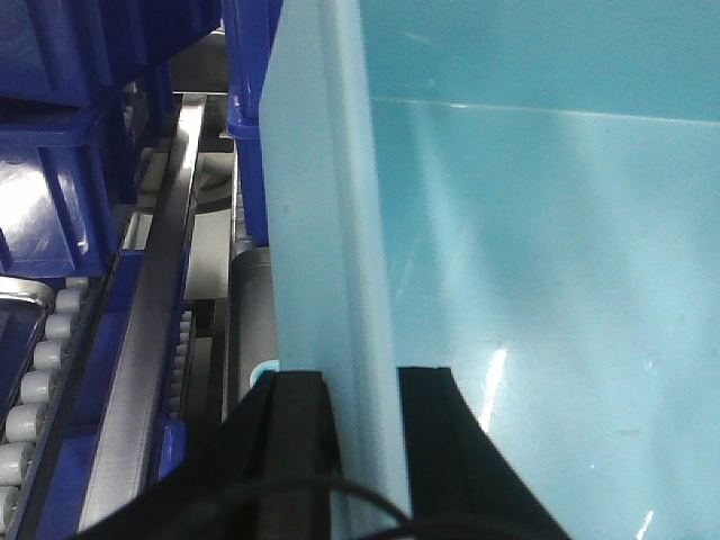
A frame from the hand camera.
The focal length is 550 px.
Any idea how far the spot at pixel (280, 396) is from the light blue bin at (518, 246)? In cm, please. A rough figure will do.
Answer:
Roughly 15 cm in a straight line.
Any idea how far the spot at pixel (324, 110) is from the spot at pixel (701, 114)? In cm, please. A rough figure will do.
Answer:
Roughly 21 cm in a straight line.
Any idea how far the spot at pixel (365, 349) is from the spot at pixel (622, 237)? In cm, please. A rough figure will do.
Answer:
Roughly 17 cm in a straight line.
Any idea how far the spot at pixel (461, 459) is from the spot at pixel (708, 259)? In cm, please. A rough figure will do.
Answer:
Roughly 20 cm in a straight line.
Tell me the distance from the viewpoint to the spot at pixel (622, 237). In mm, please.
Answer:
224 mm, roughly.
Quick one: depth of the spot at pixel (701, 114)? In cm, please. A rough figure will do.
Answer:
Close to 25 cm.
